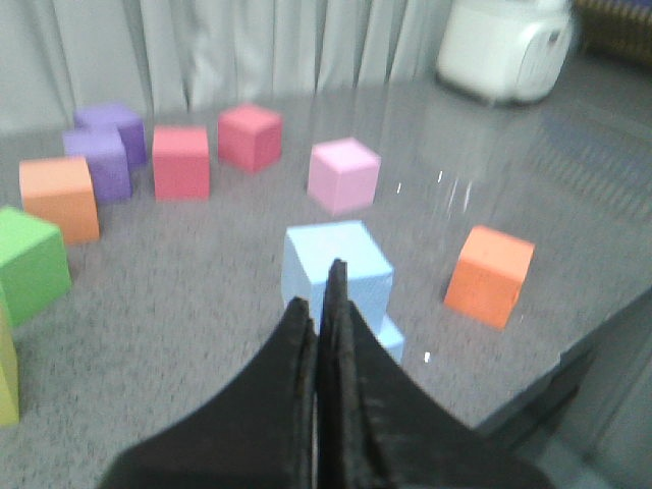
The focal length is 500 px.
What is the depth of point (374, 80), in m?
1.030
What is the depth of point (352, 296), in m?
0.333
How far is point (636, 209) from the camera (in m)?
0.699
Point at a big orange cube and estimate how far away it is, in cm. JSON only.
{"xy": [492, 267], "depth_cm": 44.4}
